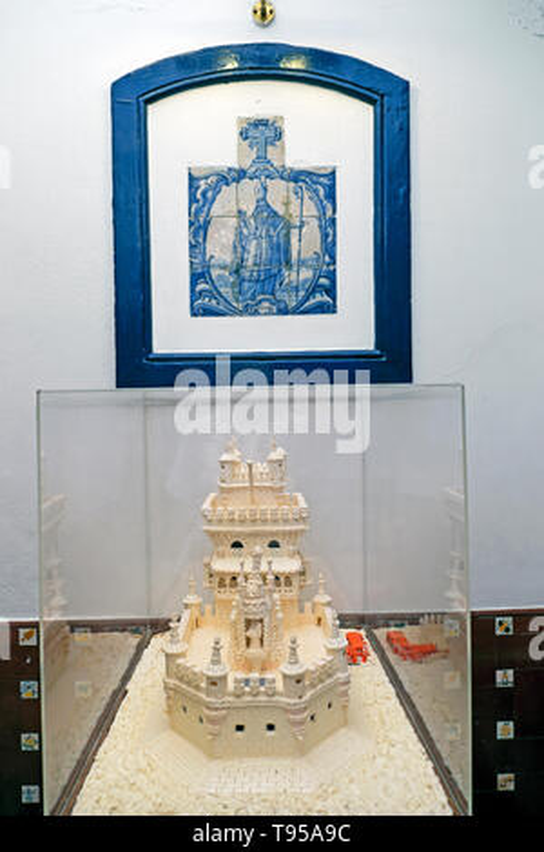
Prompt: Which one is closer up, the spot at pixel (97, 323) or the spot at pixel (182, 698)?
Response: spot at pixel (182, 698)

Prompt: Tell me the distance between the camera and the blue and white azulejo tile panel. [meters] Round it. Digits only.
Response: 2.0

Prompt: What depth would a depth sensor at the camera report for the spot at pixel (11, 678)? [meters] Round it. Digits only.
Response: 2.0

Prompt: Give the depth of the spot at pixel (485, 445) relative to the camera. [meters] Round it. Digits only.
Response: 2.0

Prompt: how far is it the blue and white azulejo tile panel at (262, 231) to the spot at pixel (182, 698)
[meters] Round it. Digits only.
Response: 1.1

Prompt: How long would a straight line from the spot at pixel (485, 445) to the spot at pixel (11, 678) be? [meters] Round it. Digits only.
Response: 1.3

